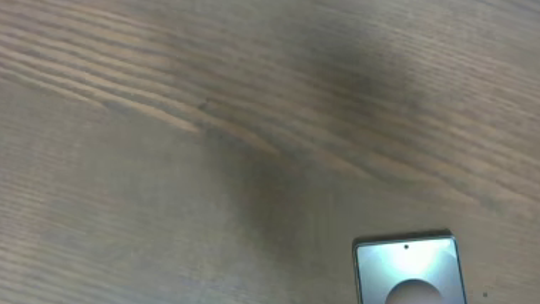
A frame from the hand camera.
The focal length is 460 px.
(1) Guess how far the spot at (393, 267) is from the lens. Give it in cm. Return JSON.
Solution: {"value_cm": 32.0}
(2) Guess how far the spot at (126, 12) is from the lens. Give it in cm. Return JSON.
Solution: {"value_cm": 39.9}
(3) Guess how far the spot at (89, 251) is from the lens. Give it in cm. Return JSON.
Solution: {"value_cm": 33.1}
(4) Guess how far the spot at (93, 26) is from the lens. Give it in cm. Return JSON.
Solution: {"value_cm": 39.3}
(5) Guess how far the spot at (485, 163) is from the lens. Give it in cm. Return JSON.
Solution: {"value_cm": 35.9}
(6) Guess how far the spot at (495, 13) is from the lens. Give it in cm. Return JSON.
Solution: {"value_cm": 40.9}
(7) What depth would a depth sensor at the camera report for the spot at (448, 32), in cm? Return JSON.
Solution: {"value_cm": 40.1}
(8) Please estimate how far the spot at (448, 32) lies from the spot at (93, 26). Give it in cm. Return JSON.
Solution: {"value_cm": 29.9}
